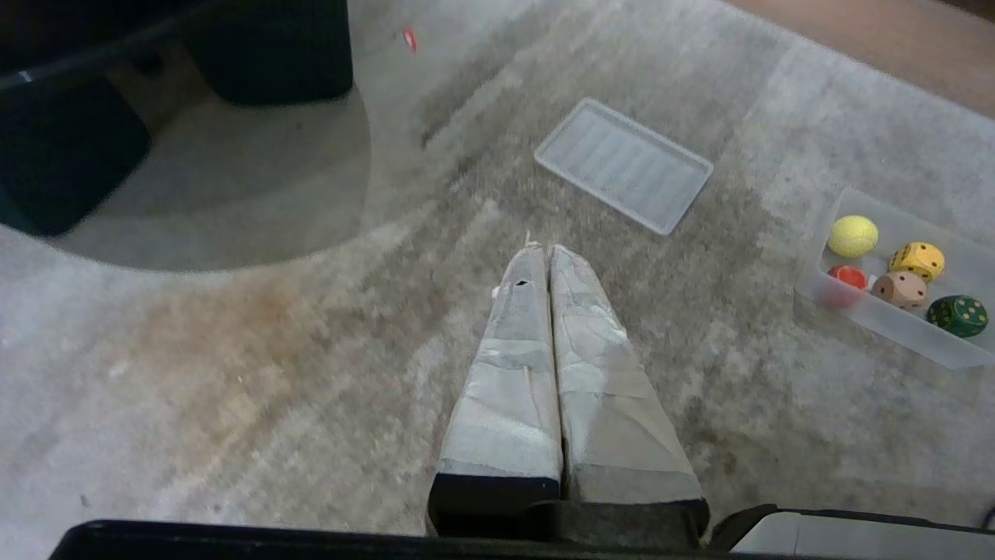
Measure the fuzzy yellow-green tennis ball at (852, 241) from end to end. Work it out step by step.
True size ≈ 6.7 cm
Edge pixels: (848, 257), (860, 216)
Size in pixels = √((860 - 848)² + (257 - 216)²) = 43 px
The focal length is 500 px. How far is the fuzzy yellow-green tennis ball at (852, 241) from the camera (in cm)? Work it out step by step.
Depth = focal length · true size / size in pixels = 500 · 6.7 / 43 = 77.9 cm
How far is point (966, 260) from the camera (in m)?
0.767
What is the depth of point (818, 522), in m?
0.414
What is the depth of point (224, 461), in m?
0.666
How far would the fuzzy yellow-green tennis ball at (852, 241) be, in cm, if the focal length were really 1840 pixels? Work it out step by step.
Depth = focal length · true size / size in pixels = 1840 · 6.7 / 43 = 286.7 cm
